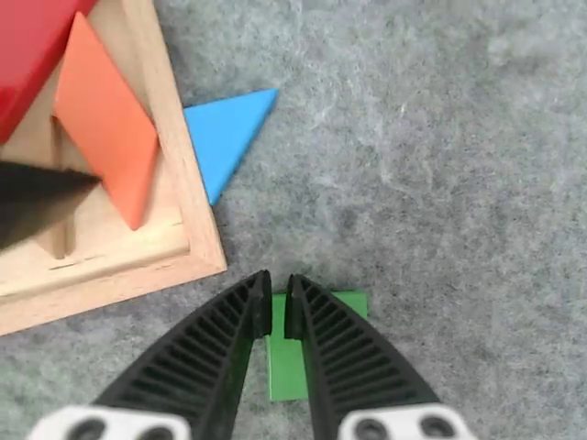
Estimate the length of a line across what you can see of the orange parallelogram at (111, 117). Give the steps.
Actual span ≈ 2.5 cm
Opposite edges: (73, 141), (138, 101)
Span in the image = √((138 - 73)² + (141 - 101)²) = 76 px
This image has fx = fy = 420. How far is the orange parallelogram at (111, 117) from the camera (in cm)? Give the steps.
Distance from the camera = focal length · actual span / span in the image = 420 · 2.5 / 76 = 13.8 cm
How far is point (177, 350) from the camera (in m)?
0.093
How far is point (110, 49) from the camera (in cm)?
14.7
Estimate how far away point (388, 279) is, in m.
0.157
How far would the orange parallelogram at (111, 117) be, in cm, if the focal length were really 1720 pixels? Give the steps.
Distance from the camera = focal length · actual span / span in the image = 1720 · 2.5 / 76 = 56.6 cm
